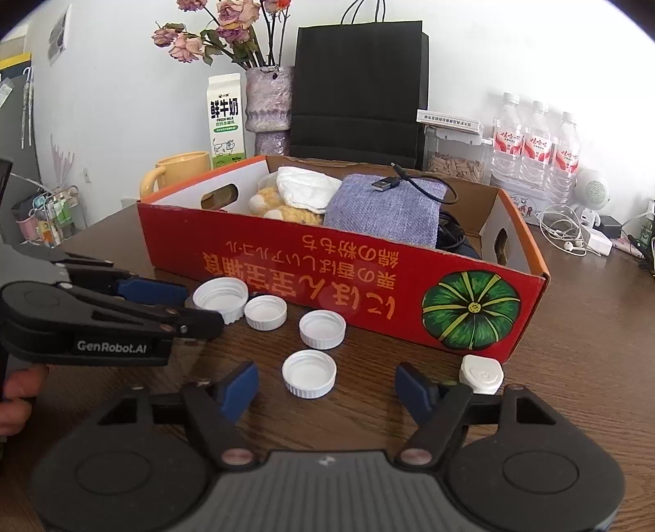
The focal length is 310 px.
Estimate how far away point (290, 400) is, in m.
0.158
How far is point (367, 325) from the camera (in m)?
0.200
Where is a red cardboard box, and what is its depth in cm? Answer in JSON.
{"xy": [455, 303], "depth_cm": 16.4}
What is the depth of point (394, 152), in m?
0.485
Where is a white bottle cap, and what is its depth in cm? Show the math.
Position in the image: (308, 372)
Edges: (282, 374), (336, 374)
Apparent size = 336 - 282 = 54 px
Actual size ≈ 2.9 cm
Depth = focal length * actual size / apparent size = 310 * 2.9 / 54 = 16.6 cm
